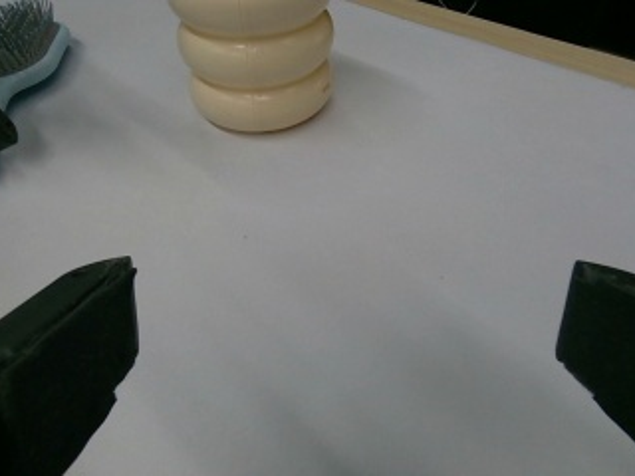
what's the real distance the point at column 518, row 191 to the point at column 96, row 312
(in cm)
24.3cm
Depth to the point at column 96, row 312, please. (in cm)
6.9cm
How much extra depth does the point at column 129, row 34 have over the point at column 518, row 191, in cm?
15.9cm
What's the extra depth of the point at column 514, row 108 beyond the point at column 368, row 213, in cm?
6.6cm
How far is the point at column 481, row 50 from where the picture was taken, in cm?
36.8cm
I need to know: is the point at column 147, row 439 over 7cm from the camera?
yes
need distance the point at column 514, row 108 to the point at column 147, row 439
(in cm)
30.5cm
